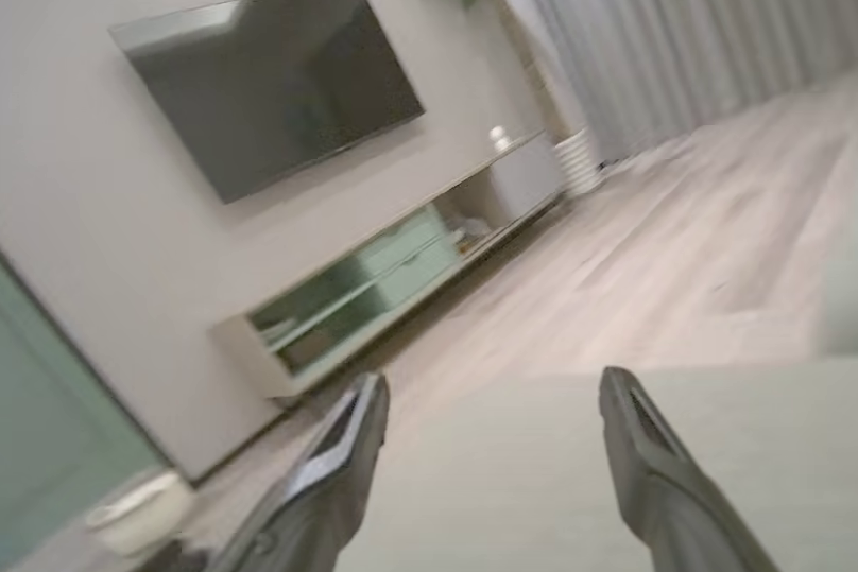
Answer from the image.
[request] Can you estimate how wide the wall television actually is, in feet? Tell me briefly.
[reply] 2.4 feet
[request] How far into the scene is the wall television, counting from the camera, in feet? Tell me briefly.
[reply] Somewhere near 7.2 feet.
